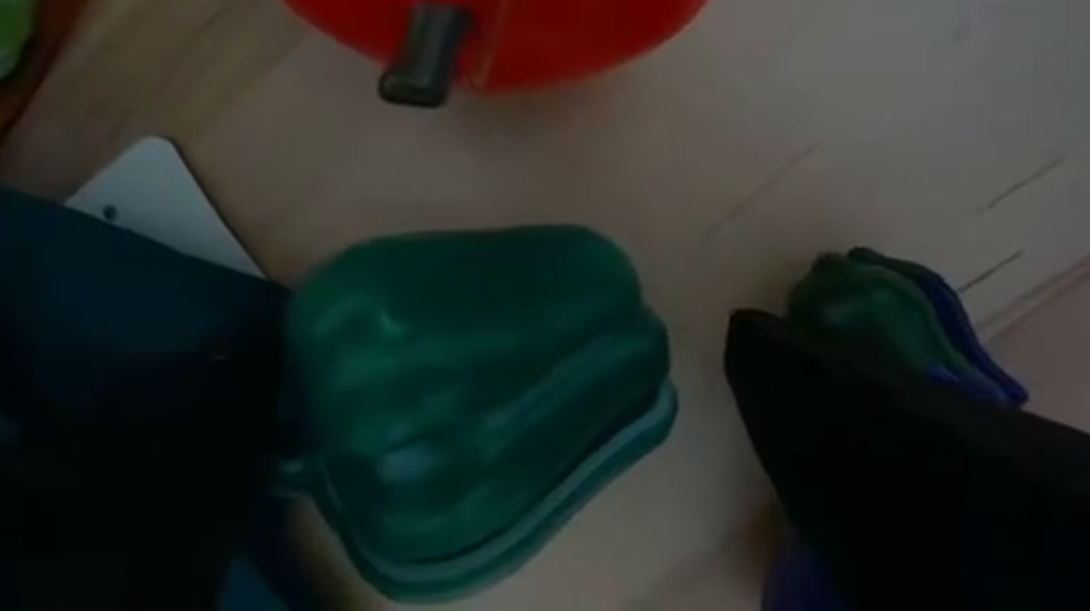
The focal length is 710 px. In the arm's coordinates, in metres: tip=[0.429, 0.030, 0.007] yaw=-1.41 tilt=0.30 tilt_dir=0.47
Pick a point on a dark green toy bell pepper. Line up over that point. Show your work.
Dark green toy bell pepper: at (473, 396)
Going straight down, the gripper lands at: (509, 348)
Gap right in the picture ≈ -0.005 m
Gap up in the picture ≈ 0.001 m
Picture right, in the arm's axes = (cos(yaw), sin(yaw)) = (cos(-1.41), sin(-1.41)) = (0.160, -0.987)
Picture up, in the arm's axes = (-sin(yaw), cos(yaw)) = (0.987, 0.160)
Move = gap right × picture right + gap up × picture up = -0.005 × (0.160, -0.987) + 0.001 × (0.987, 0.160) = (0.000, 0.005) m
New position = tip + move = (0.429, 0.030) + (0.000, 0.005) = (0.429, 0.035) m
Distance to move = √(0.000² + 0.005²) = 0.005 m
Already lined up (within 0.02 m)? 0.005 < 0.02, so yes
